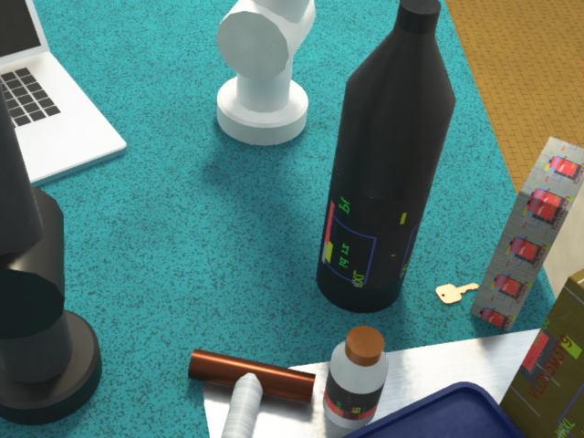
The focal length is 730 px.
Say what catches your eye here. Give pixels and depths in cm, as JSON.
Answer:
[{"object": "hammer", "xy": [249, 386], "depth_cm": 62.3}, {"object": "bottle", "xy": [385, 162], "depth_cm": 58.2}, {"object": "box", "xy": [531, 231], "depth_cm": 63.2}]

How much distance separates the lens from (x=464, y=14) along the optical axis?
2.70 metres

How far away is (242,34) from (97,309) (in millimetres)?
332

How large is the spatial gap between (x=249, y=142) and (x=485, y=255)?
0.30 meters

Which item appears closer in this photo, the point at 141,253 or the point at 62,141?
the point at 141,253

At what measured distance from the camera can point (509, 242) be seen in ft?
2.14

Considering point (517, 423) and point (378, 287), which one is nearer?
point (517, 423)

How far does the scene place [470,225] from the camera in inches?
32.24

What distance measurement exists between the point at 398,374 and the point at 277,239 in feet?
0.65

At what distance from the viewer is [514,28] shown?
2.65m

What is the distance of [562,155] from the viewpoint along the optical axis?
65.0 centimetres

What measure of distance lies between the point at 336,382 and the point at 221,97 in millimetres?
428

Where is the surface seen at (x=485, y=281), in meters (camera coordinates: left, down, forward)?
(-0.183, 0.059, 0.695)

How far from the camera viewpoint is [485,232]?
32.04 inches

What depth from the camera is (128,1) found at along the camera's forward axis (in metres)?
1.10

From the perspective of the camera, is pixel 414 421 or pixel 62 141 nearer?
pixel 414 421

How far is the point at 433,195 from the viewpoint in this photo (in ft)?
2.79

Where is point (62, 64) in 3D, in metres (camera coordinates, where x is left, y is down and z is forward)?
(0.310, -0.209, 0.976)
